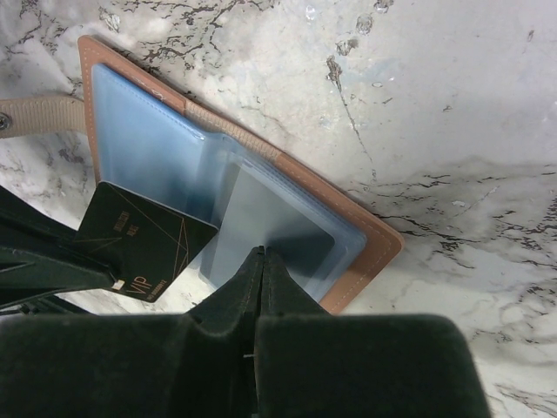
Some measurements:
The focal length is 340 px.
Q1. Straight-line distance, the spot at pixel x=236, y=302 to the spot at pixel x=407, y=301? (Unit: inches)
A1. Looks like 3.5 in.

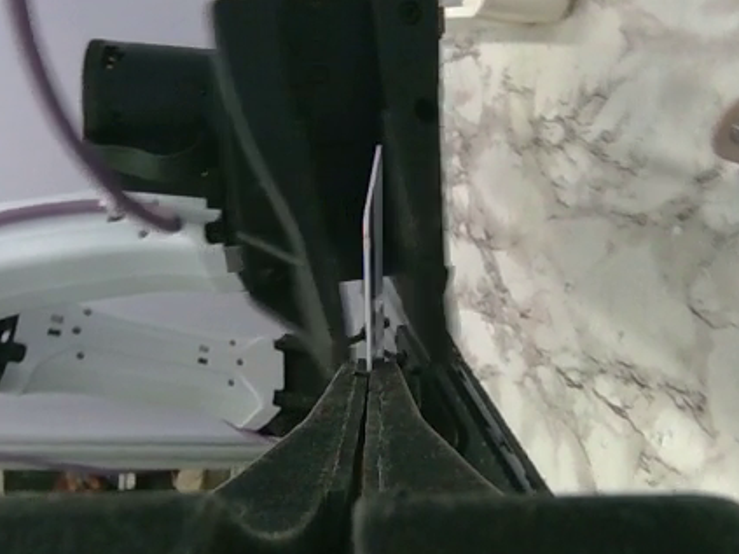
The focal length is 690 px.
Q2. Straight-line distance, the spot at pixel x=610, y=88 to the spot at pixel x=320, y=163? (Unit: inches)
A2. Looks like 8.8 in.

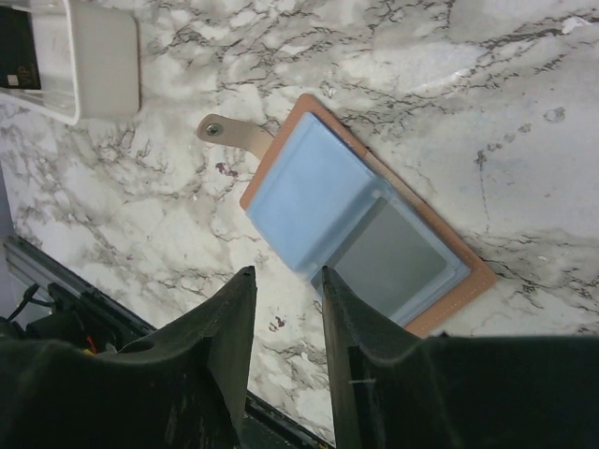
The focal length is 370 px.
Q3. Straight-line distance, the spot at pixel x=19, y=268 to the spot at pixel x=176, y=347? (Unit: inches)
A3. Looks like 30.7 in.

